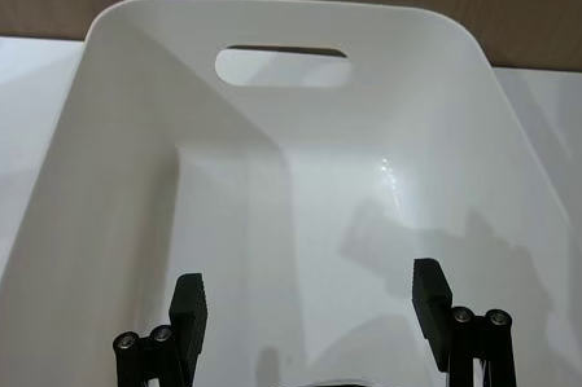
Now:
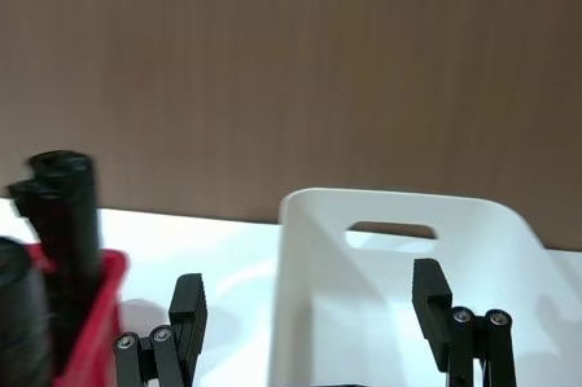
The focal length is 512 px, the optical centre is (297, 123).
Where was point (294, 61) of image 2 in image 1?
out of view
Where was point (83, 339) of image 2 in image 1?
out of view
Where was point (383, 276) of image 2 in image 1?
[279, 122]
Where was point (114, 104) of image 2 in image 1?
out of view
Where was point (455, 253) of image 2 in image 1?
[379, 87]
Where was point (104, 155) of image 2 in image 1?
out of view
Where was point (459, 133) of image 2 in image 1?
out of view
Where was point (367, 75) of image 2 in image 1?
out of view
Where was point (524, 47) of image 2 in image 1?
out of view
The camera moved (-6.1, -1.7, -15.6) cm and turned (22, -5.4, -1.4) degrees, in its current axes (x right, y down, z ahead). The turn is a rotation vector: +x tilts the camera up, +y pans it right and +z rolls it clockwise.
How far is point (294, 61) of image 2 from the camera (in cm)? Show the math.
Match in image 1: out of view, so can't triangulate
Depth by eye ≈ 50.0 cm
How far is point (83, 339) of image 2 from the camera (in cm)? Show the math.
Match in image 1: out of view, so can't triangulate
Depth by eye ≈ 32.9 cm
